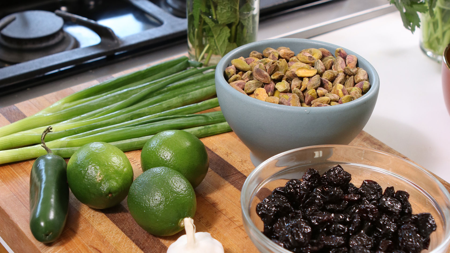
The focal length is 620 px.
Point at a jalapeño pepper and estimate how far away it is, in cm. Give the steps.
Location: (48, 195)
Edges: (46, 241), (50, 126)
Size in the image = √((50 − 46)² + (241 − 126)²) = 115 px
True size ≈ 9.8 cm
Distance from the camera = focal length × true size ÷ size in the image = 620 × 9.8 ÷ 115 = 52.8 cm
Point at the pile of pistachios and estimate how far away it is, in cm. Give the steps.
Location: (298, 77)
Edges: (224, 73), (367, 80)
Size in the image = √((367 − 224)² + (80 − 73)²) = 143 px
True size ≈ 13.4 cm
Distance from the camera = focal length × true size ÷ size in the image = 620 × 13.4 ÷ 143 = 58.1 cm
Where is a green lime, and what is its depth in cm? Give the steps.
Location: (161, 201)
Edges: (155, 168), (167, 234)
Size in the image = √((167 − 155)² + (234 − 168)²) = 67 px
True size ≈ 5.6 cm
Distance from the camera = focal length × true size ÷ size in the image = 620 × 5.6 ÷ 67 = 51.8 cm
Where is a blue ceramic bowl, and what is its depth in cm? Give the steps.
Location: (290, 119)
Edges: (220, 106), (370, 112)
Size in the image = √((370 − 220)² + (112 − 106)²) = 150 px
True size ≈ 13.2 cm
Distance from the camera = focal length × true size ÷ size in the image = 620 × 13.2 ÷ 150 = 54.6 cm
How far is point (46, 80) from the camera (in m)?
0.80
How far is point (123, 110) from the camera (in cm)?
67.3
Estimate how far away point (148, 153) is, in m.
0.56
